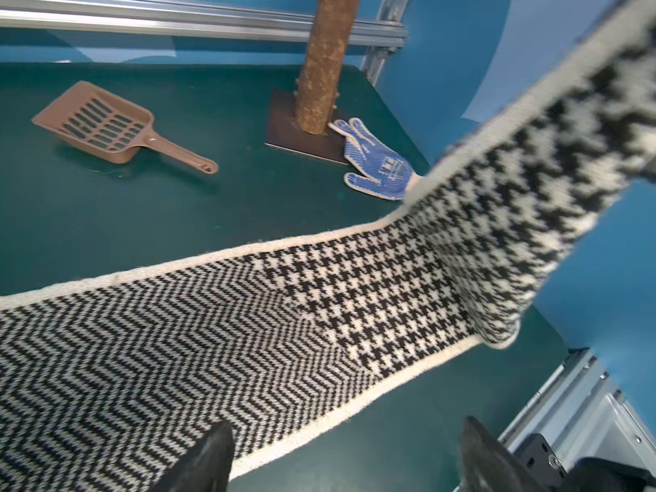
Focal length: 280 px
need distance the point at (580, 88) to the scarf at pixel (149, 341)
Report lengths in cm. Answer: 38.1cm
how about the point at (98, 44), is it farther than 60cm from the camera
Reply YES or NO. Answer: NO
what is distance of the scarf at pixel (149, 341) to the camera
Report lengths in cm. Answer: 28.7cm
